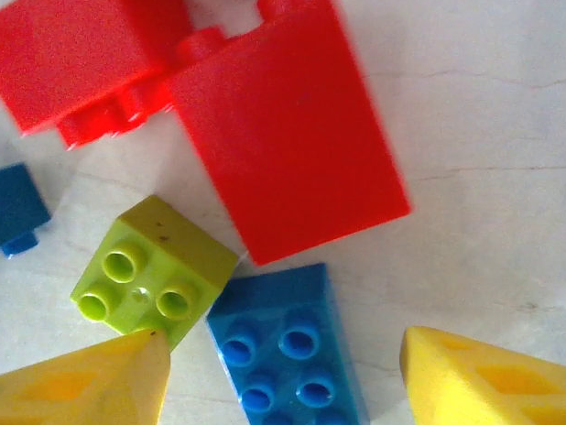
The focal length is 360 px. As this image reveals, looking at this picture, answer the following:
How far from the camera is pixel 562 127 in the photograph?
0.268ft

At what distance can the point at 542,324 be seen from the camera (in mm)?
100

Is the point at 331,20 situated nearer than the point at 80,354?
Yes

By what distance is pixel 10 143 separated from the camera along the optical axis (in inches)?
4.04

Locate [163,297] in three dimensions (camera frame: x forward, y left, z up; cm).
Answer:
(8.8, 2.9, -2.1)

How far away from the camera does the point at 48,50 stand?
60mm

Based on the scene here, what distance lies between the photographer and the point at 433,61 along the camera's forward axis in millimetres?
80

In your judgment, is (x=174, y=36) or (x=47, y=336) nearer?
(x=174, y=36)

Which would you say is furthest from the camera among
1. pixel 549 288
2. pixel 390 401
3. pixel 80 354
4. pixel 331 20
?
pixel 390 401

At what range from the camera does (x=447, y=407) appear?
0.229 feet

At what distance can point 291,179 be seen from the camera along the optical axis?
63 mm

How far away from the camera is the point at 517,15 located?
7.5 centimetres

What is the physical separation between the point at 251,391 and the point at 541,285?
0.275 feet

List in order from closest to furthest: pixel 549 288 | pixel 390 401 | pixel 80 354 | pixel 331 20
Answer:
pixel 331 20
pixel 80 354
pixel 549 288
pixel 390 401

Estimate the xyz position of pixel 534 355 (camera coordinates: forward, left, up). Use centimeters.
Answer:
(10.4, -7.2, -4.1)

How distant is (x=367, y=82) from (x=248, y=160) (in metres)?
0.04

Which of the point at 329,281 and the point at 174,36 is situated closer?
the point at 174,36

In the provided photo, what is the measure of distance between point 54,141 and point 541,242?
0.13m

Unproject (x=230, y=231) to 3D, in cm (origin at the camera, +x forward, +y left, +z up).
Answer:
(10.3, 1.5, -0.5)

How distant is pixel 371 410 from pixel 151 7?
129mm

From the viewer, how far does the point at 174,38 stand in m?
0.07

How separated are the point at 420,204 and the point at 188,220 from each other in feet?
0.21
